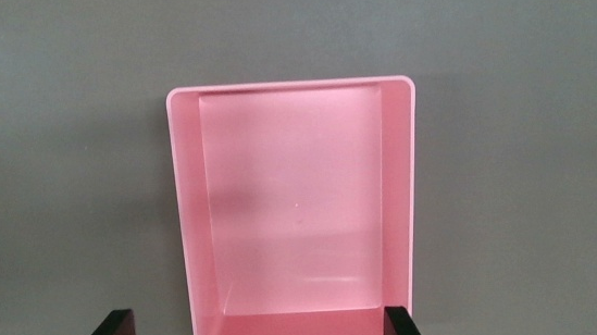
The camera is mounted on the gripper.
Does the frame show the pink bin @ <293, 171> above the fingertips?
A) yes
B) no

A

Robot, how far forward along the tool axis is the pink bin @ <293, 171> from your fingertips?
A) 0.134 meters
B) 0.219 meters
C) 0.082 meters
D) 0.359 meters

D

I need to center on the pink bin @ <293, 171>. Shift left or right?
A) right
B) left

A

